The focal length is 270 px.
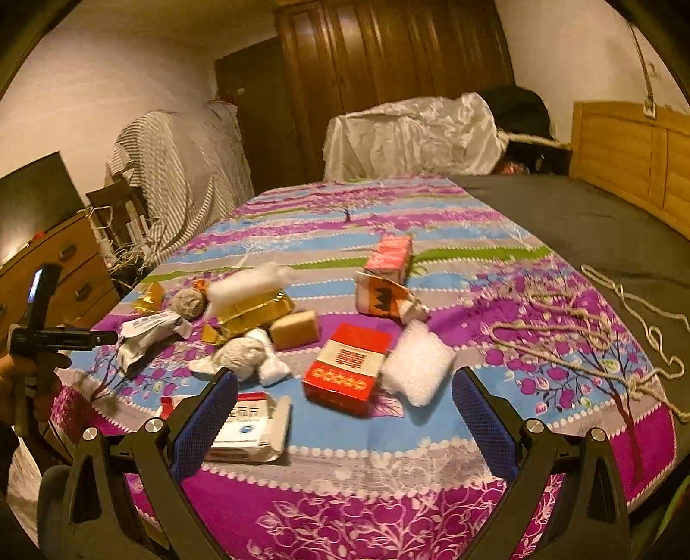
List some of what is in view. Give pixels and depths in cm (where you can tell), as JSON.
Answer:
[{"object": "crumpled grey paper ball", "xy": [242, 356], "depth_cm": 23.8}, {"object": "tan cardboard block", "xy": [296, 330], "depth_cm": 28.3}, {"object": "white bubble-wrap wad", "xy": [416, 366], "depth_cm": 21.6}, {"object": "beige tangled cord", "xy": [573, 329]}, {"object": "pink carton", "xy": [388, 269], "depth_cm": 35.5}, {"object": "gold foil wrapper", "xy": [252, 308], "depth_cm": 29.1}]

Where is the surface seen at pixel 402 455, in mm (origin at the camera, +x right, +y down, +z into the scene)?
(41, 115, 162)

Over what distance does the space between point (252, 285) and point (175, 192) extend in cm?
142.7

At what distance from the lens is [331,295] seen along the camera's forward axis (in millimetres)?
374

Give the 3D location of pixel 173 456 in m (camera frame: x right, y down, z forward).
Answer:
(-0.053, 0.050, 0.057)

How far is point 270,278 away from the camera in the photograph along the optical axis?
0.30 meters

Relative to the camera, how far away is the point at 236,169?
2.00m

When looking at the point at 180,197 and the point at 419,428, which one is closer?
the point at 419,428

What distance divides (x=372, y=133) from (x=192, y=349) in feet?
5.04

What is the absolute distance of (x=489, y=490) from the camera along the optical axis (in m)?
0.12

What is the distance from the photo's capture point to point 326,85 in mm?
1611

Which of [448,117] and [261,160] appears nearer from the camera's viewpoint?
[448,117]

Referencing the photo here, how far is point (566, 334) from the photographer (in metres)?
0.24

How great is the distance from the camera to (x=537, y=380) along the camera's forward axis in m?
0.20

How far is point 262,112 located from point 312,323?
109.13 inches

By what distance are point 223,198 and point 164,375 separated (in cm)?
173.3

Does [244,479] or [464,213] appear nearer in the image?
[244,479]

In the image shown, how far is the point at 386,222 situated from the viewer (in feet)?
2.02
